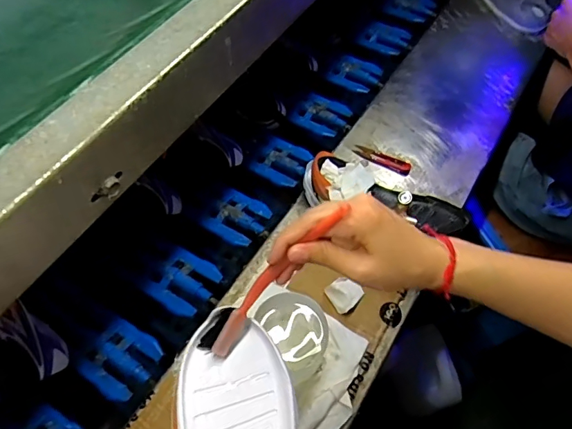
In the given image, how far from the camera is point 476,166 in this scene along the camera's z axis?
795 millimetres

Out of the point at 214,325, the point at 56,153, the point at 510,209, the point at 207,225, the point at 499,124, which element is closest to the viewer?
the point at 56,153

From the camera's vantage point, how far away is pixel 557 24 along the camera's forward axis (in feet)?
2.322

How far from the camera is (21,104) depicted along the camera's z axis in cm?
33.3

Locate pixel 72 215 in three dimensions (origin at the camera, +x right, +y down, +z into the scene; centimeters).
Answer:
(-16.1, 0.1, 34.5)

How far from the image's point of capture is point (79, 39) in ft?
1.208

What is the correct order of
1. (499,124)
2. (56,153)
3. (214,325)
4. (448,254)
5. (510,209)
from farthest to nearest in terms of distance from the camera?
(510,209) > (499,124) > (214,325) > (448,254) > (56,153)

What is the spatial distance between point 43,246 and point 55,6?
0.692 feet

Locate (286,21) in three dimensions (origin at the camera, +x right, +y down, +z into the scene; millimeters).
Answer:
(1, -207, 490)

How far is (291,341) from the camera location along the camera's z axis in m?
0.564

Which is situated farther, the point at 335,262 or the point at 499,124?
the point at 499,124

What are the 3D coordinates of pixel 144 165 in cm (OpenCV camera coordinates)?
(-12.3, -4.2, 39.4)

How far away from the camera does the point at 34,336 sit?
0.606 meters

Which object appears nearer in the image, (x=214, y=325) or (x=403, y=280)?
(x=403, y=280)

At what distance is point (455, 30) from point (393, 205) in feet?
1.772

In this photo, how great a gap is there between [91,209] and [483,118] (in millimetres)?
752

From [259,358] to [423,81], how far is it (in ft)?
2.343

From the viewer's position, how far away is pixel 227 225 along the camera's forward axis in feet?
2.486

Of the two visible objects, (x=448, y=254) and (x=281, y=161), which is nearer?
(x=448, y=254)

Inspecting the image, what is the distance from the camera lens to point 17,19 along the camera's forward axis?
14.91 inches

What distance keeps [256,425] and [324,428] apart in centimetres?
23.9

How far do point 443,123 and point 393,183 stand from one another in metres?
0.183

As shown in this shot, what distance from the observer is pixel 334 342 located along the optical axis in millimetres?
613
